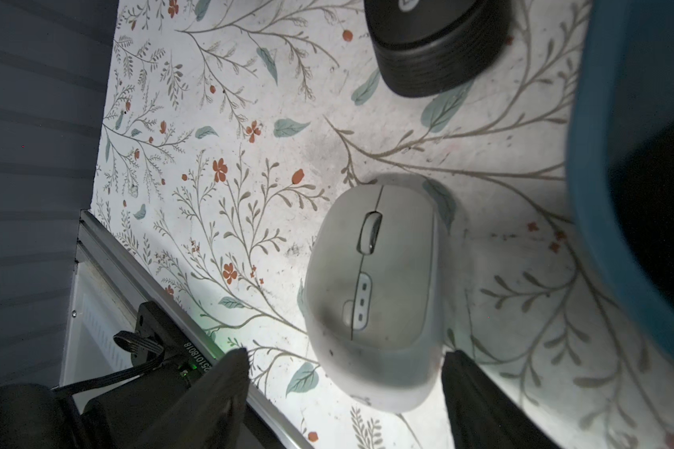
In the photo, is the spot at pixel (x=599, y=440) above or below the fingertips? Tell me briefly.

The spot at pixel (x=599, y=440) appears below the fingertips in the photo.

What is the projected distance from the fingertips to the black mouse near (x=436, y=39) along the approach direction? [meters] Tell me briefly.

The gripper's remaining advance to be level with the black mouse near (x=436, y=39) is 0.059 meters.

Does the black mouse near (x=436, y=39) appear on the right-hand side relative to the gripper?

Yes

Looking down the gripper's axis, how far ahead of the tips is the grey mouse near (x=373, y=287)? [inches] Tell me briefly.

The axial distance from the jaws to the grey mouse near (x=373, y=287) is 0.9 inches.

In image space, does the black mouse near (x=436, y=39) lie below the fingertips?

No.

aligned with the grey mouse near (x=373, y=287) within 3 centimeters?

Yes

